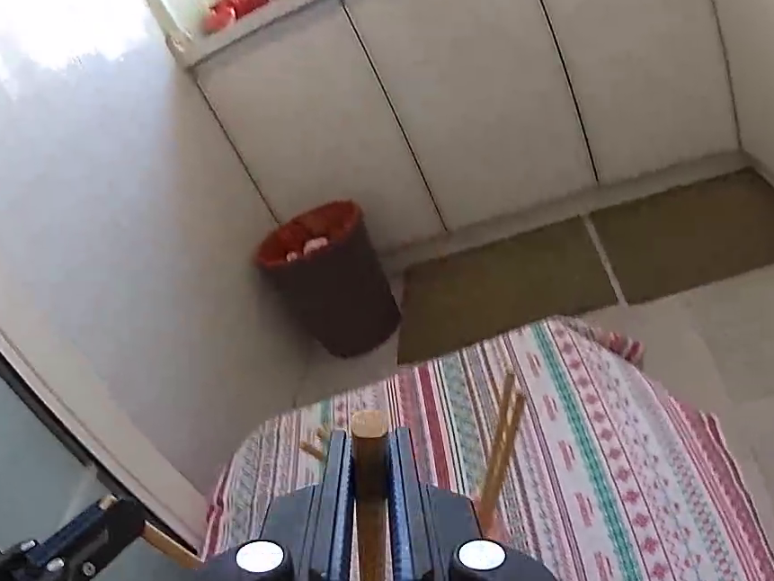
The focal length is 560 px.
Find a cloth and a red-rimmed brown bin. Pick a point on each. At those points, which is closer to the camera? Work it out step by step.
Cloth: at (622, 488), depth ≈ 48.5 cm
Red-rimmed brown bin: at (333, 285), depth ≈ 119.7 cm
Compare the depths: 48.5 < 119.7
Closer: cloth
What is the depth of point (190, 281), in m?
1.014
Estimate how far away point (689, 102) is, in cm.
108.9
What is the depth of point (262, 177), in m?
1.355
